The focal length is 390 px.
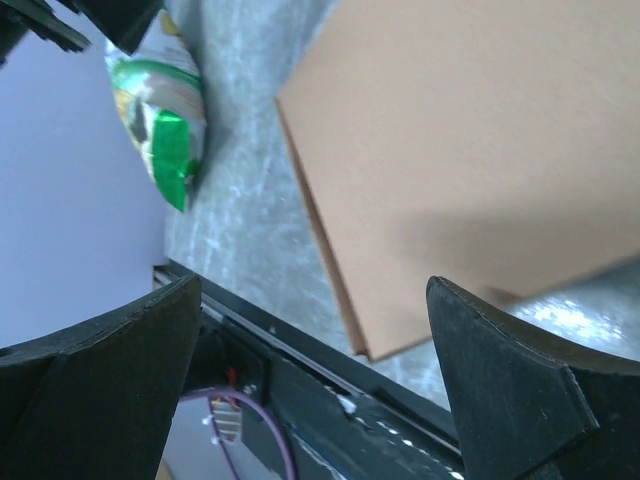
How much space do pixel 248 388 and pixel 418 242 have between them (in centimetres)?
31.2

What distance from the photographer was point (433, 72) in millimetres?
172

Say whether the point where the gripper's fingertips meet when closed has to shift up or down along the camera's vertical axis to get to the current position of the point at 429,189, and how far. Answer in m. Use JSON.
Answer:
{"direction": "up", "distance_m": 0.040}

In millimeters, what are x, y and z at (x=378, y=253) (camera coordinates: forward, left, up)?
(198, -26, -8)

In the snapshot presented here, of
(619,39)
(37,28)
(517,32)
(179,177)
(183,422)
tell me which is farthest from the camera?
(183,422)

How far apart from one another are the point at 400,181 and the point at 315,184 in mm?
65

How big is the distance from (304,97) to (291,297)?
0.195 meters

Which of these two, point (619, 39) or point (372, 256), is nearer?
point (619, 39)

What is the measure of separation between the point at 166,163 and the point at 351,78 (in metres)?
0.345

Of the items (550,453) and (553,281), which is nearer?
(550,453)

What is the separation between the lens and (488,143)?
0.505 ft

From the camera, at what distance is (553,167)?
13.6cm

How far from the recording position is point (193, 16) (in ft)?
1.801

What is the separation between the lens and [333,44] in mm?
221

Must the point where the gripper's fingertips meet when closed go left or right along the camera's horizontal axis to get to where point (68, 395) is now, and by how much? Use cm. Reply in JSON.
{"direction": "left", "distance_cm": 4.4}

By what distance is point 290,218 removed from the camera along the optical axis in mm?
372

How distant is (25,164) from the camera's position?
0.562m

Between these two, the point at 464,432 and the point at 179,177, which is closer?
the point at 464,432

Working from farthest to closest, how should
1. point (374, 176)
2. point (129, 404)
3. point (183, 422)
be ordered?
point (183, 422) > point (374, 176) > point (129, 404)

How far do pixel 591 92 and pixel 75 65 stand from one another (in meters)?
0.683

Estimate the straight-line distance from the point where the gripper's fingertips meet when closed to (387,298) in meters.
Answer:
0.058

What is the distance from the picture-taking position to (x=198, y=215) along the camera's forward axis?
0.544 metres

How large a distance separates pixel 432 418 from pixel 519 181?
0.575ft

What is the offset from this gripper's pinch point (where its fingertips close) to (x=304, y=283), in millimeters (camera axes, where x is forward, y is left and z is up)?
(207, 15, -23)

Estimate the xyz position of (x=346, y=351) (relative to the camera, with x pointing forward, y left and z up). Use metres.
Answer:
(0.314, -0.015, -0.091)

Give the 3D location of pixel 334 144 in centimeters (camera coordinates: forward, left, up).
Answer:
(22.2, -0.4, 5.3)

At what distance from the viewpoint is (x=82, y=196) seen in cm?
61.1
